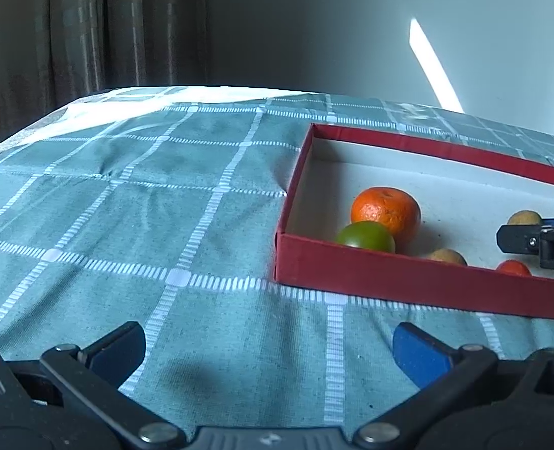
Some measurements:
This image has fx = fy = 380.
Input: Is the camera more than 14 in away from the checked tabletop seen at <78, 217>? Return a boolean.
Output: false
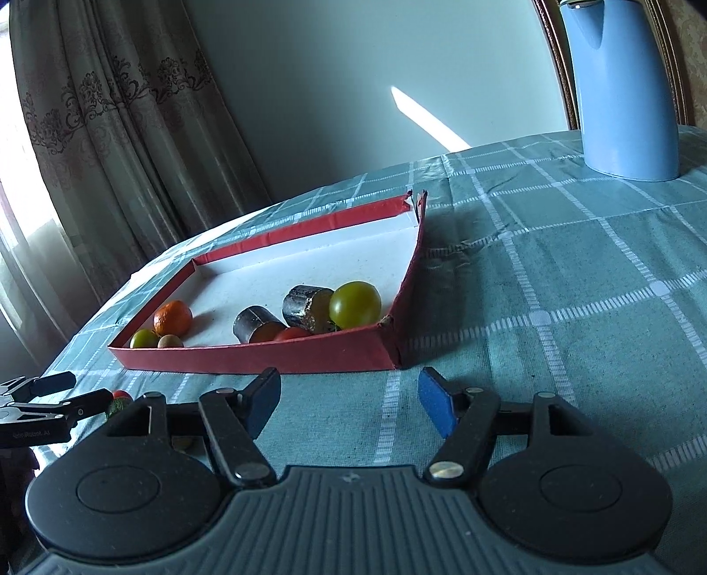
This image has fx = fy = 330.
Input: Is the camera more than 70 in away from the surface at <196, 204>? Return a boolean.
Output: false
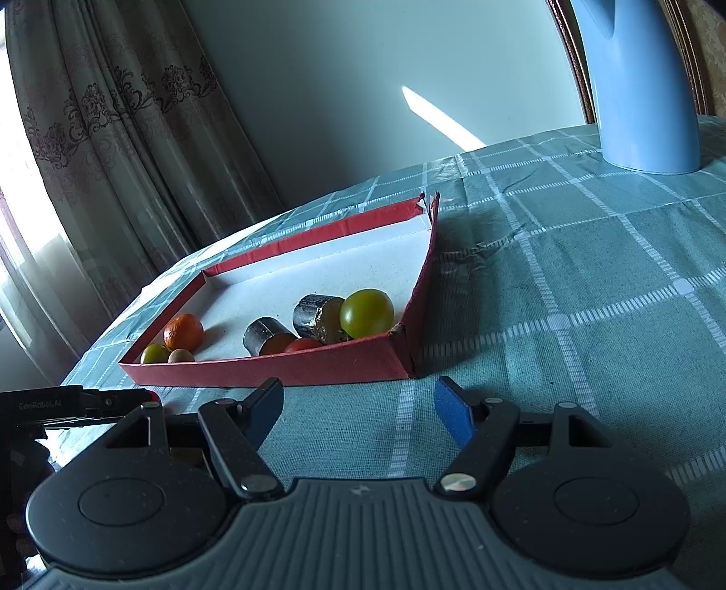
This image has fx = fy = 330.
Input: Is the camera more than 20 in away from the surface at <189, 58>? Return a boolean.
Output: true
